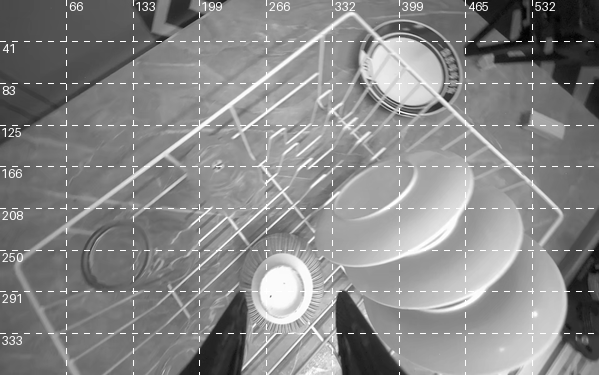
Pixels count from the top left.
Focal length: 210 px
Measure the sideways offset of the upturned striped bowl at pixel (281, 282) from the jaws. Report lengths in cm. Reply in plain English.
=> In the left-right direction, the upturned striped bowl at pixel (281, 282) is displaced from the claw by 1.0 cm left.
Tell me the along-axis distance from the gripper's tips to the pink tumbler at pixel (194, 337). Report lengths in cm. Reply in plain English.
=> For the fingertips to be even with the pink tumbler at pixel (194, 337), the arm must advance 5.1 cm.
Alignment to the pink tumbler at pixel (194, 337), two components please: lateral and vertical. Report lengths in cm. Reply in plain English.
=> Lining up the fingers on the pink tumbler at pixel (194, 337) means moving them 8.7 cm left and 11.4 cm down.
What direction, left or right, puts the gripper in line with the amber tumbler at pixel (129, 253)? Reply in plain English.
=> To center on the amber tumbler at pixel (129, 253), the arm must translate left.
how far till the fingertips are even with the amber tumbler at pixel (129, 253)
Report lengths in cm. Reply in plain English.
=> To be level with the amber tumbler at pixel (129, 253), the gripper must still advance 9.2 cm.
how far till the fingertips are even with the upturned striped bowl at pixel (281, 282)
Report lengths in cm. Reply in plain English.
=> In the gripper's forward direction, the gap from the tips to the upturned striped bowl at pixel (281, 282) measures 9.8 cm.
